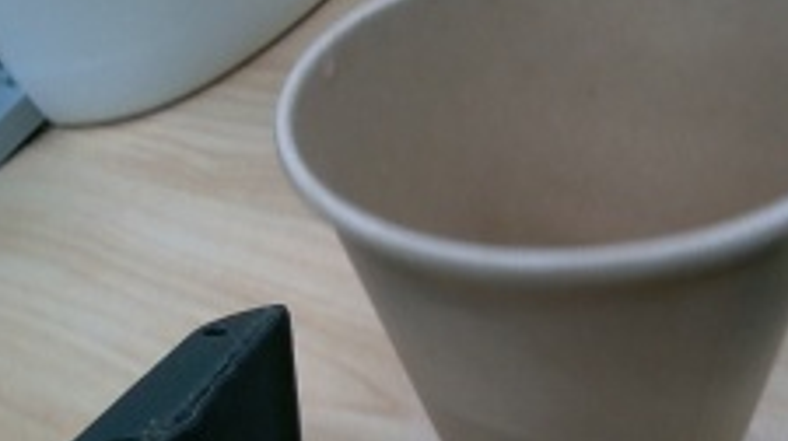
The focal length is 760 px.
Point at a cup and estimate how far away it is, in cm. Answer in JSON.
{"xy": [583, 127], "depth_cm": 13.3}
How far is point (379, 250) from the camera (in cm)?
8.1
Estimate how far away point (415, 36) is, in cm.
11.5
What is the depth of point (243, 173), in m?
0.233
